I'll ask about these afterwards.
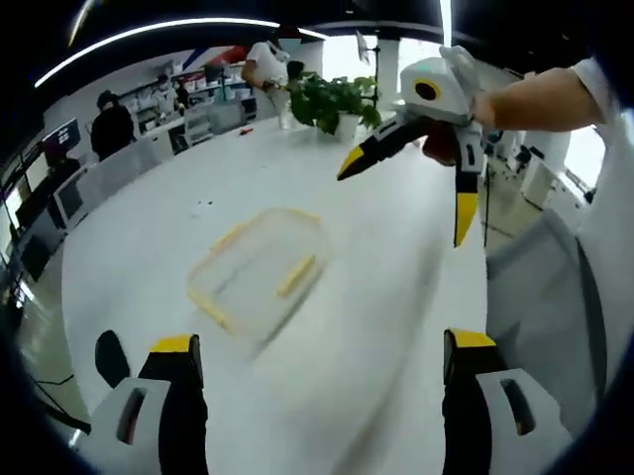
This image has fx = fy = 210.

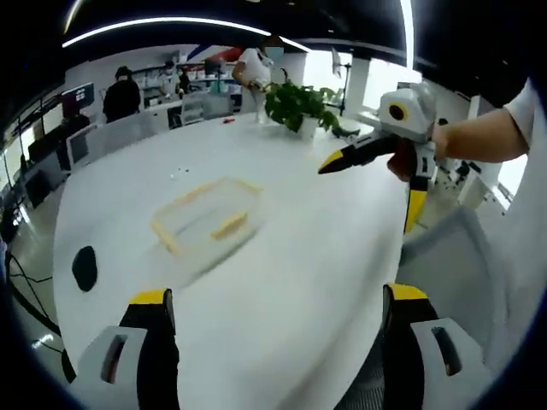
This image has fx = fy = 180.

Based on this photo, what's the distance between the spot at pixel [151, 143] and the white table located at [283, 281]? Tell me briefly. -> Looks like 0.889 m.
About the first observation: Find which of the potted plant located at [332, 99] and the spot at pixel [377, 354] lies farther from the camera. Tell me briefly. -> The potted plant located at [332, 99].
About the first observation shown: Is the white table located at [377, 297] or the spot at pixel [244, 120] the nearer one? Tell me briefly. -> The white table located at [377, 297] is the nearer one.
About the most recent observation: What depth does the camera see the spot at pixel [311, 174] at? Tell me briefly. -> Maybe 0.542 m.
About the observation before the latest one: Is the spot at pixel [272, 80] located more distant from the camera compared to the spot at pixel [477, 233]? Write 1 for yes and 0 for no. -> 1
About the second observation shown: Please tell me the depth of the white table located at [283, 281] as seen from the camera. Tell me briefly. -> Looks like 0.260 m.
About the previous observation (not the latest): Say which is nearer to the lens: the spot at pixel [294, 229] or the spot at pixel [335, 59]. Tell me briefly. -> The spot at pixel [294, 229] is the nearer one.
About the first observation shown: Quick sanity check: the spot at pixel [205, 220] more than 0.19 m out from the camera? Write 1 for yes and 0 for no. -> 1
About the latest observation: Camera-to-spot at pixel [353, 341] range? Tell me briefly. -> 0.183 m or so.
